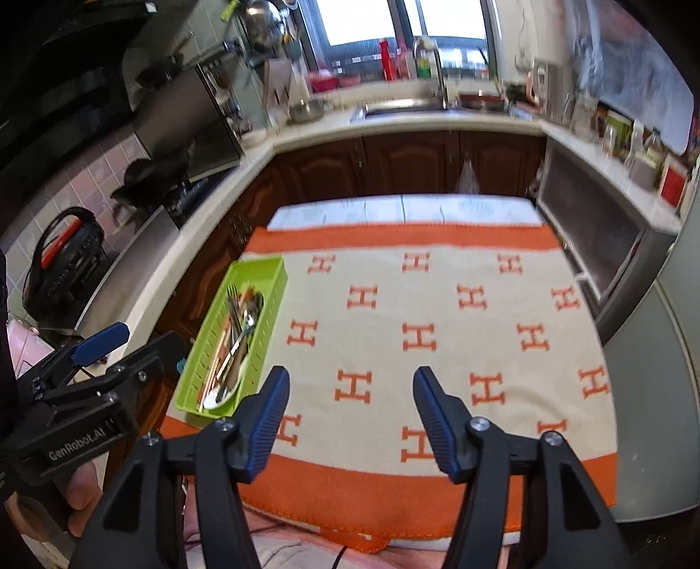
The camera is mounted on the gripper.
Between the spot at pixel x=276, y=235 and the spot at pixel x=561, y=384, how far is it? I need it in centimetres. 62.5 cm.
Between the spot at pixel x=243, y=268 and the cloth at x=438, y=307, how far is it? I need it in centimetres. 36.7 cm.
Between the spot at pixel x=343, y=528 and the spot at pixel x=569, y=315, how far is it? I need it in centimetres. 44.0 cm.
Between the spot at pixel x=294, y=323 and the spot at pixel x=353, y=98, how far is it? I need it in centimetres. 134.0 cm.
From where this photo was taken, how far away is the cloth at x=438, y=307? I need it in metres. 0.392 m.
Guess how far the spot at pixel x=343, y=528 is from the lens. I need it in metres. 0.220 m.
